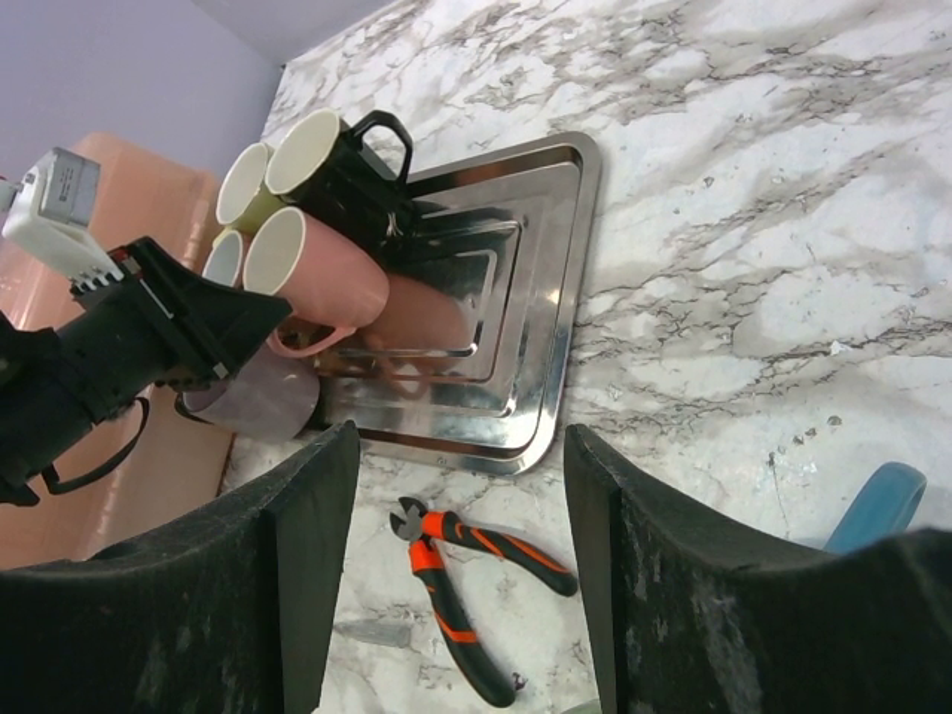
**closer to the fingertips — the pink mug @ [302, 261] or the tray @ [467, 397]?**
tray

**Would you say the handle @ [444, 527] is to the right of my fingertips?**
no

**Picture-wise, is the tray @ [467, 397] up or down from the handle?**
up

